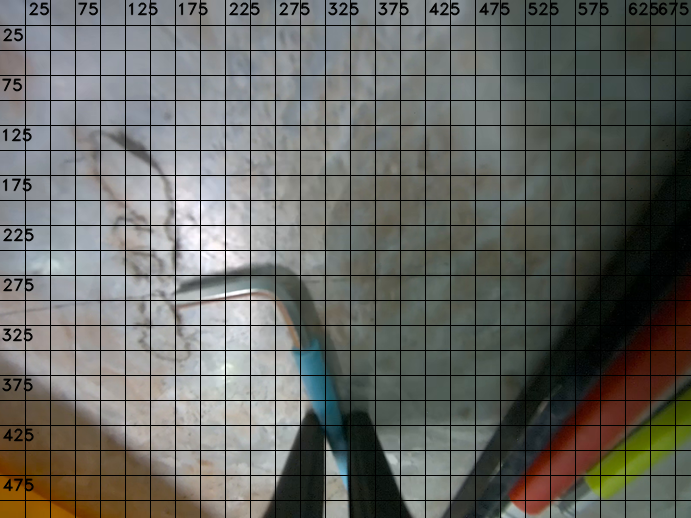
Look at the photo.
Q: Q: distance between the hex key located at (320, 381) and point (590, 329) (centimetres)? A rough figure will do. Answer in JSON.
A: {"result_cm": 8}
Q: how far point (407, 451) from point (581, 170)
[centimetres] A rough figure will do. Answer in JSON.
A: {"result_cm": 10}
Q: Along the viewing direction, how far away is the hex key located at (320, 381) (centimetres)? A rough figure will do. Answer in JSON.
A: {"result_cm": 8}
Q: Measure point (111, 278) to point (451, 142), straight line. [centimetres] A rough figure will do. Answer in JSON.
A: {"result_cm": 9}
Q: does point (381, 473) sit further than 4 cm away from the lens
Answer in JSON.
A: {"result": true}
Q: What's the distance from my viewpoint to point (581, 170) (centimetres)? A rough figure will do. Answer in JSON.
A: {"result_cm": 6}
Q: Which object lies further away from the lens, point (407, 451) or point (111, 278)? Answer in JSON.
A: {"result": "point (407, 451)"}
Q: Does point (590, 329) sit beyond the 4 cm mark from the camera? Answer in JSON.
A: {"result": true}
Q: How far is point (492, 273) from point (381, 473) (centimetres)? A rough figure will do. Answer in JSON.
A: {"result_cm": 5}
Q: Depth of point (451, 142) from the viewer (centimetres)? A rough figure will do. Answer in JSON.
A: {"result_cm": 6}
